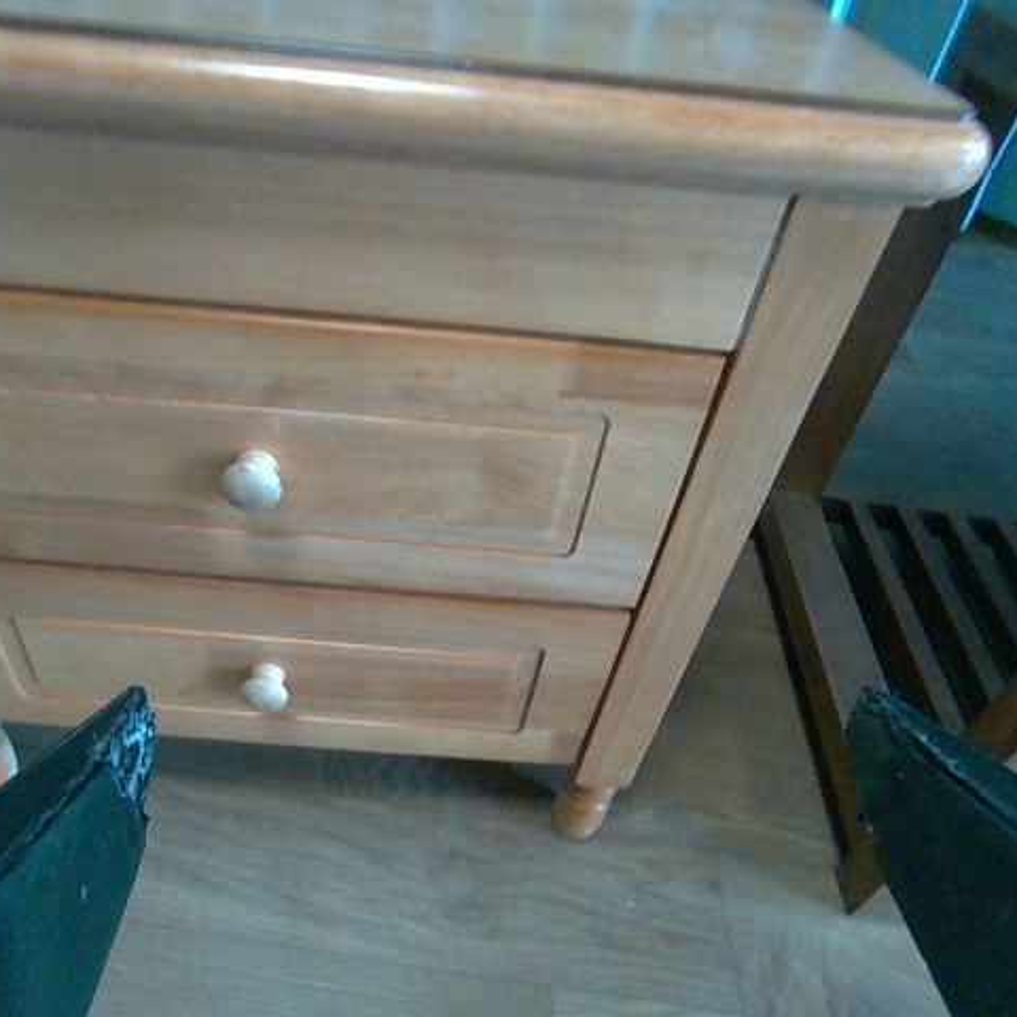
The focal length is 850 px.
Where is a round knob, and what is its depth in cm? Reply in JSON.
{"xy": [253, 486], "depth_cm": 34.7}
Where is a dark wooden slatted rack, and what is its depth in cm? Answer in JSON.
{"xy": [926, 604], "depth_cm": 73.7}
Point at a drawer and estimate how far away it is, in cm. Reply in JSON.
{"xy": [431, 676], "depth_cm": 46.5}
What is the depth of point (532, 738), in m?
0.507
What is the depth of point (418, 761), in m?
0.645
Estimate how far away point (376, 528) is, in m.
0.385
